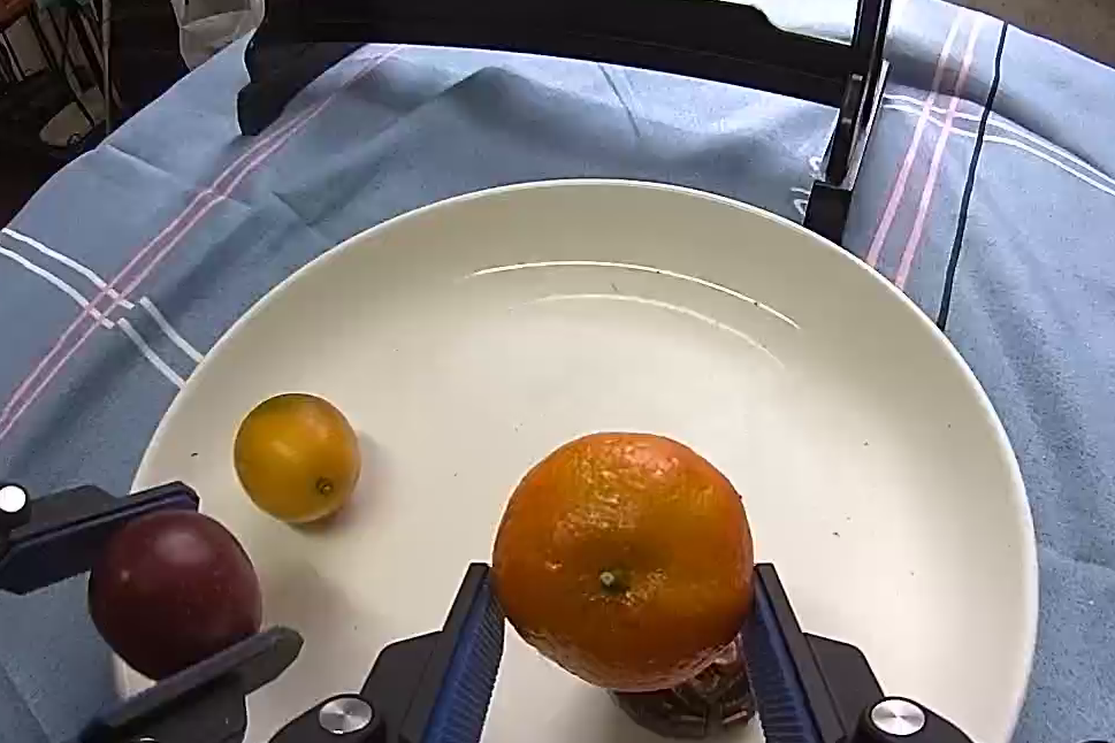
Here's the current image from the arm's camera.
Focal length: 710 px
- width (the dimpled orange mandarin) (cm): 4
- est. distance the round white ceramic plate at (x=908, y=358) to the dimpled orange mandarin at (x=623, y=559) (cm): 14
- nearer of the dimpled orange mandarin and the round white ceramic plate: dimpled orange mandarin
